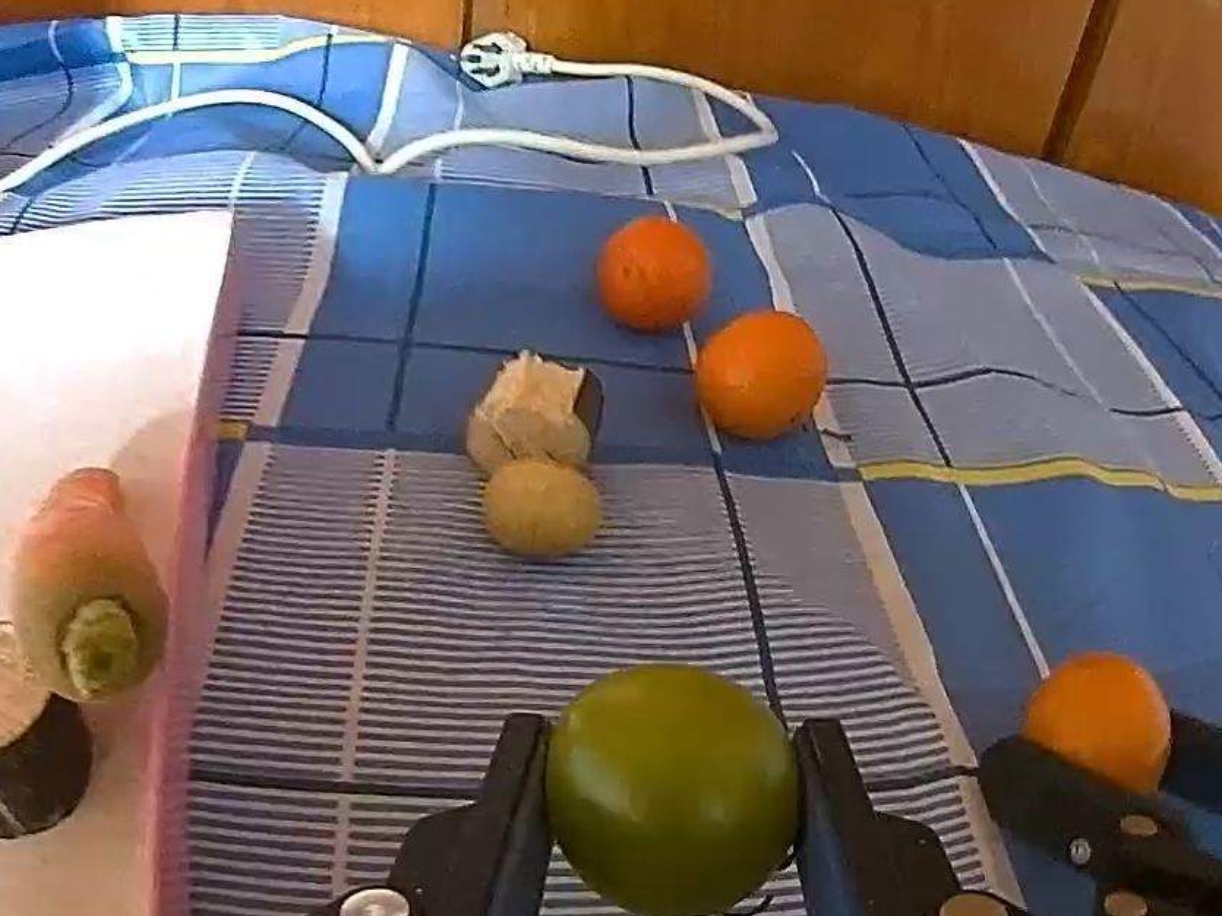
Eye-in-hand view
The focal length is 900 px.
For my lab report, what is the width of the kiwi?
(A) 29.1 centimetres (B) 6.2 centimetres (C) 13.4 centimetres (D) 2.8 centimetres

D

Work out how far the kiwi is from the camera's viewpoint.
(A) 21.1 centimetres (B) 12.9 centimetres

A

How far away does the blue checked cloth sit from the point where this was shot?
(A) 9.4 centimetres (B) 17.4 centimetres (C) 32.1 centimetres

C

Out of the green fruit and the dark cut stub, which is closer in?
(A) the dark cut stub (B) the green fruit

B

Estimate how far the green fruit seen at [673, 792] lies from the dark cut stub seen at [0, 730] in the physical scene.
(A) 52.1 centimetres (B) 12.2 centimetres (C) 25.2 centimetres (D) 5.9 centimetres

B

Give me the depth of the carrot.
(A) 12.1 centimetres (B) 23.1 centimetres

A

